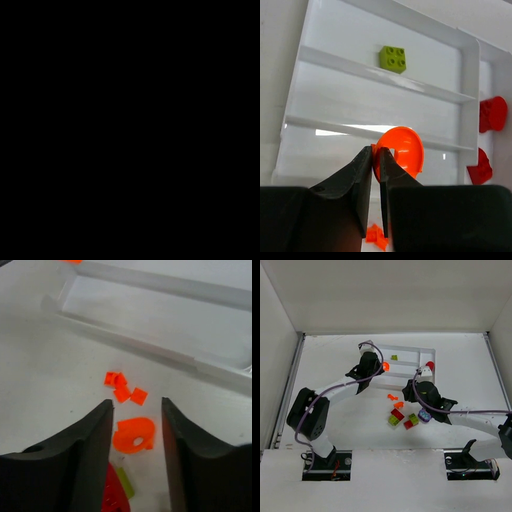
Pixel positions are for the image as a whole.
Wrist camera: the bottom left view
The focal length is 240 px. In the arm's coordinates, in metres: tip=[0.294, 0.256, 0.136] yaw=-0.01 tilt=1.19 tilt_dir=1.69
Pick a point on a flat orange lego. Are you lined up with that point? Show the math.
Flat orange lego: at (134, 435)
Going straight down, the gripper lands at: (173, 420)
Offset right in the picture ≈ -0.043 m
Offset up in the picture ≈ -0.014 m
Picture right, in the arm's axes = (cos(yaw), sin(yaw)) = (cos(-0.01), sin(-0.01)) = (1.000, -0.010)
Picture up, in the arm's axes = (-sin(yaw), cos(yaw)) = (0.010, 1.000)
Move = offset right · picture right + offset up · picture up = -0.043 · (1.000, -0.010) + (-0.014) · (0.010, 1.000) = (-0.043, -0.014) m
Target = tip + move = (0.294, 0.256) + (-0.043, -0.014) = (0.251, 0.242) m
Length of the move = √((-0.043)² + (-0.014)²) = 0.045 m
Lined up (within 0.02 m)? 0.045 ≥ 0.02, so no
